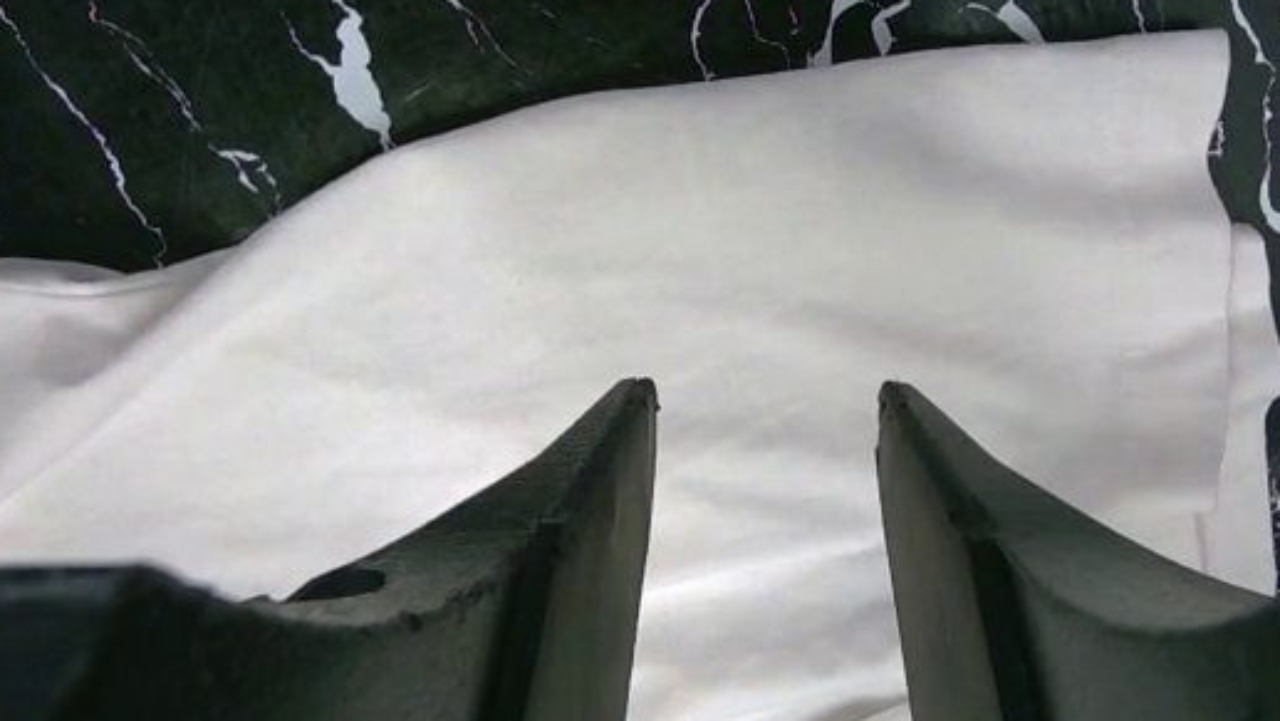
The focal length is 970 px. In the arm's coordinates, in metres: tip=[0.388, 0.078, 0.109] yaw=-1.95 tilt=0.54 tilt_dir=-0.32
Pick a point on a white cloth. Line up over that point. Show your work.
White cloth: at (986, 226)
Where the gripper would land: (781, 229)
Error right in the picture ≈ 0.051 m
Error up in the picture ≈ 0.000 m
Picture right, in the arm's axes = (cos(yaw), sin(yaw)) = (cos(-1.95), sin(-1.95)) = (-0.370, -0.929)
Picture up, in the arm's axes = (-sin(yaw), cos(yaw)) = (0.929, -0.370)
Move = error right · picture right + error up · picture up = 0.051 · (-0.370, -0.929) + 0.000 · (0.929, -0.370) = (-0.019, -0.047) m
Target = tip + move = (0.388, 0.078) + (-0.019, -0.047) = (0.369, 0.031) m
Length of the move = √((-0.019)² + (-0.047)²) = 0.051 m
Lined up before the move (within 0.02 m)? 0.051 ≥ 0.02, so no
